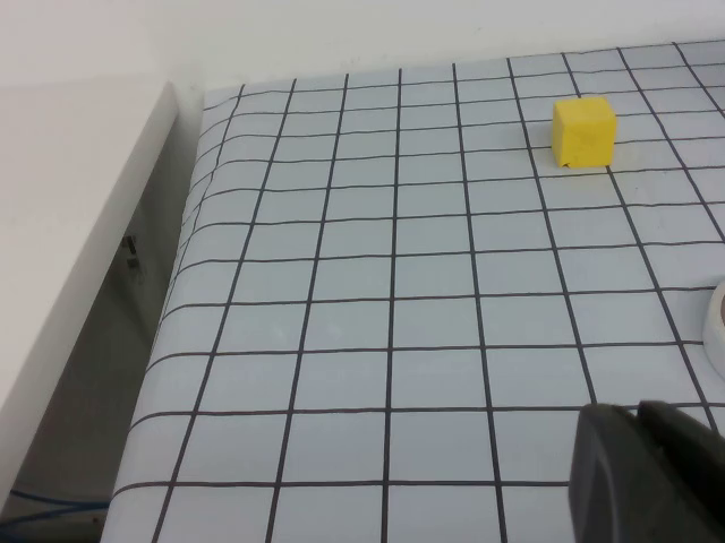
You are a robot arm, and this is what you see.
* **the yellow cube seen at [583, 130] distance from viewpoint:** 46.4 centimeters
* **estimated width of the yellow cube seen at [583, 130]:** 4.1 centimeters
